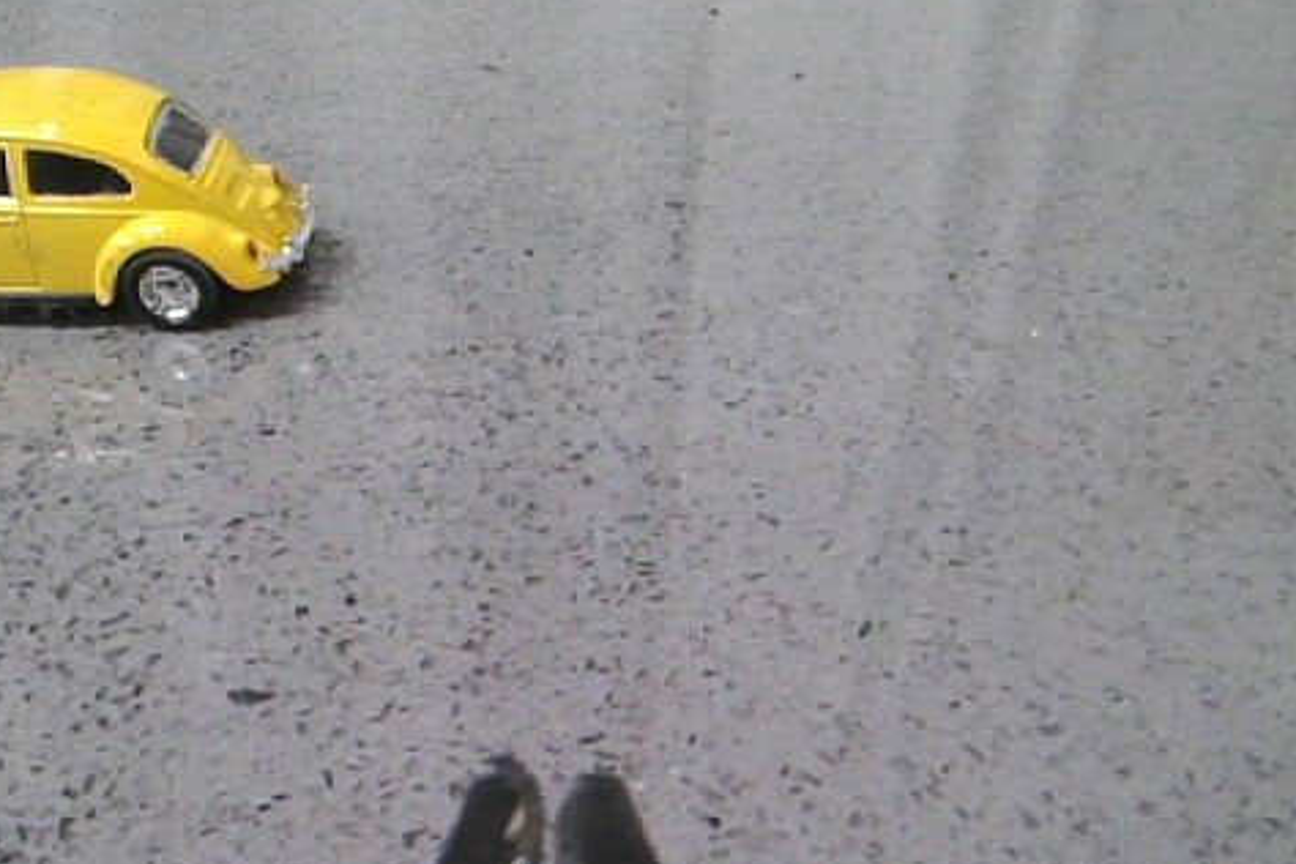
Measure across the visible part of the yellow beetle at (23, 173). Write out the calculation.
Physical size ≈ 4.6 cm
Edge pixels: (22, 295), (24, 68)
Apparent size = √((24 - 22)² + (295 - 68)²) = 227 px
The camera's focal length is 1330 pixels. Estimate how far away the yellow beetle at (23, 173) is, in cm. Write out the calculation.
Depth = focal length × physical size / apparent size = 1330 × 4.6 / 227 = 27.0 cm
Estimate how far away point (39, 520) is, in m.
0.220
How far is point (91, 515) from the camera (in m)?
0.222
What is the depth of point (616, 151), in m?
0.346
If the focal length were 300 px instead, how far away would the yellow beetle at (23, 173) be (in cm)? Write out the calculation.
Depth = focal length × physical size / apparent size = 300 × 4.6 / 227 = 6.1 cm
